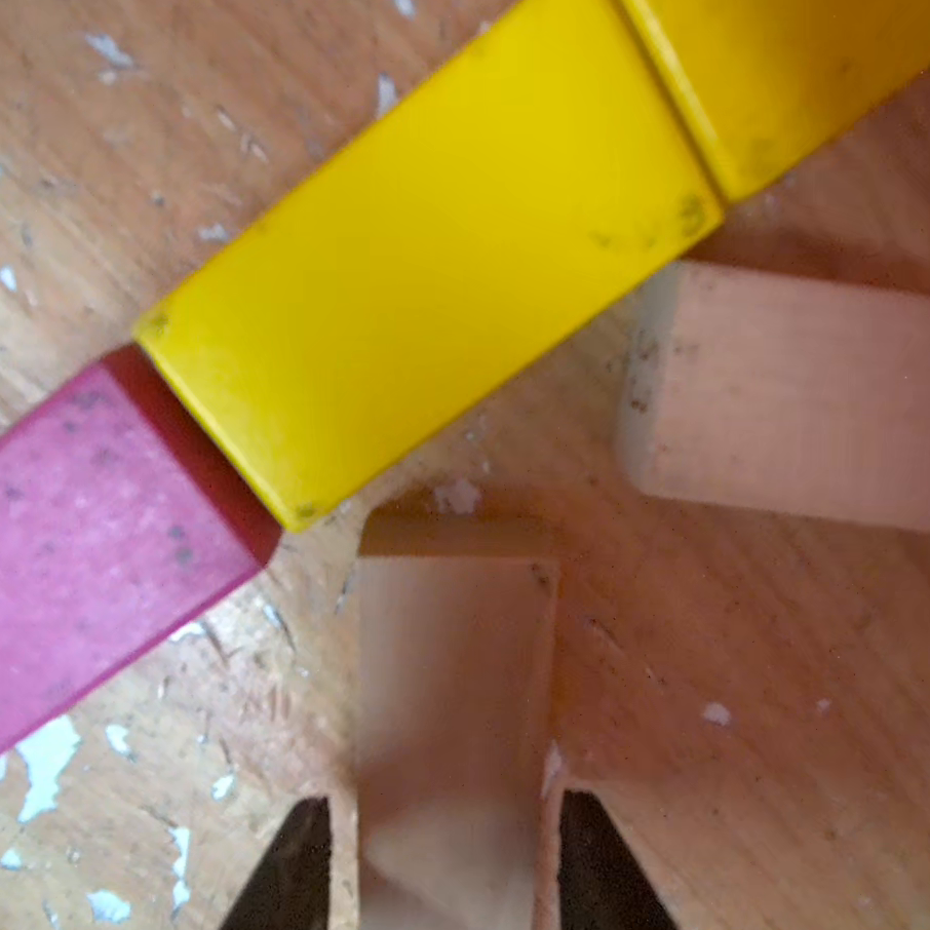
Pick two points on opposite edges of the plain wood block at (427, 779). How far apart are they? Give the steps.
True size ~ 2.4 cm
Opposite edges: (352, 777), (545, 783)
Size in pixels = sqrt((545 - 352)**2 + (783 - 777)**2) = 193 px
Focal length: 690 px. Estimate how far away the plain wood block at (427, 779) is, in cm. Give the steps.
Distance from the camera = focal length * true size / size in pixels = 690 * 2.4 / 193 = 8.6 cm
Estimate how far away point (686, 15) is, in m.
0.066
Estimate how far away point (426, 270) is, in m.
0.071
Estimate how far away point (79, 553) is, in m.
0.078
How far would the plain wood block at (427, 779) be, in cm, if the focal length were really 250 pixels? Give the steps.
Distance from the camera = focal length * true size / size in pixels = 250 * 2.4 / 193 = 3.1 cm
